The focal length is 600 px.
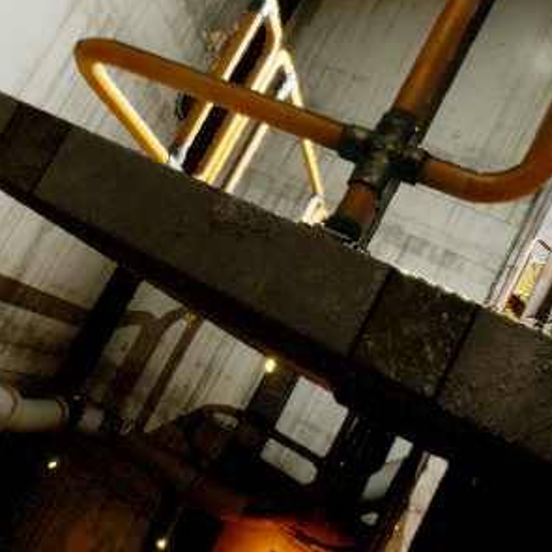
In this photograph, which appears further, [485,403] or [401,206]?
[401,206]

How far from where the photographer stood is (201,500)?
9.18 m

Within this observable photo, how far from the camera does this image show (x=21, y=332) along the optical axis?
9093 millimetres

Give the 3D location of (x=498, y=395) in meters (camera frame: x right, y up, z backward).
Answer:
(0.42, -0.23, -1.23)

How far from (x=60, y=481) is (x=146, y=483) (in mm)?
1624

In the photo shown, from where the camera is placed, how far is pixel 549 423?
1.21 metres

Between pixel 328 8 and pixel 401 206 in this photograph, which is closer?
pixel 401 206

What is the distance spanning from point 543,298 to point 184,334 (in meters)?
7.87

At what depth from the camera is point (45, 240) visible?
340 inches

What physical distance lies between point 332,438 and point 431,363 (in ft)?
29.4

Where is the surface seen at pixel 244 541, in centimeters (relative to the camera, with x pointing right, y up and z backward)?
(-57, -421, -970)

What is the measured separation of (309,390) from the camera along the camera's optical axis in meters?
10.1

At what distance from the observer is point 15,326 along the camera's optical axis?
29.2 feet

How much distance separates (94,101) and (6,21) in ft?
6.73

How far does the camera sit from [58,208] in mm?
1495

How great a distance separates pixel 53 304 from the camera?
9.56m

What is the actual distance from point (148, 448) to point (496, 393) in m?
9.01

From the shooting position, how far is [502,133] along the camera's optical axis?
34.9 ft

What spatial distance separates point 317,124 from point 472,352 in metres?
0.69

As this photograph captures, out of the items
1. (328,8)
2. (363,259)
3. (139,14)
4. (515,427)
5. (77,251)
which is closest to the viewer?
(515,427)

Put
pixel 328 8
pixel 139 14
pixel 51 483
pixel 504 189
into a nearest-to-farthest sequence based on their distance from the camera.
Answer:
1. pixel 504 189
2. pixel 139 14
3. pixel 51 483
4. pixel 328 8

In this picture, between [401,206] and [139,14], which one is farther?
[401,206]

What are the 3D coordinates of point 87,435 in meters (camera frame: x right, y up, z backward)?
(-3.12, -2.59, -9.56)
